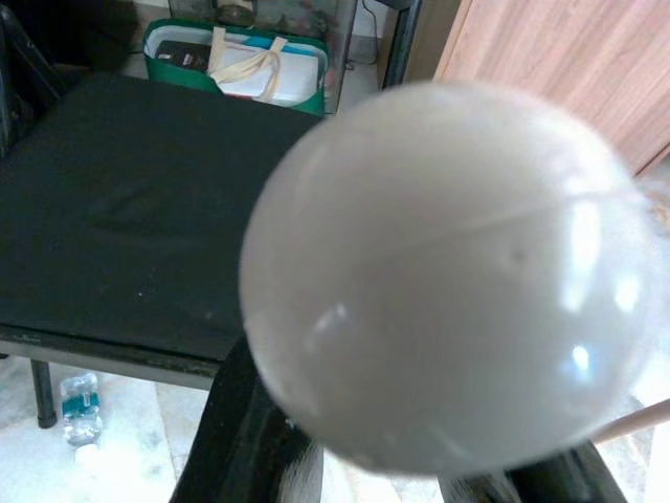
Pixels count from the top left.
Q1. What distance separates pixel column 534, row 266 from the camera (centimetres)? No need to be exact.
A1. 7 cm

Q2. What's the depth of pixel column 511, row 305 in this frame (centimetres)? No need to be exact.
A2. 7 cm

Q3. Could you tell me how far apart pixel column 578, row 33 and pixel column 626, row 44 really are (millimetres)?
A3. 98 mm

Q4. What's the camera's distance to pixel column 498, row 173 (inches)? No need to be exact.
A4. 3 in

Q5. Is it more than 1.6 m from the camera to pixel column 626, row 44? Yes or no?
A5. No

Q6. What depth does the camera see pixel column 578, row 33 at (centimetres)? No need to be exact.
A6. 72 cm

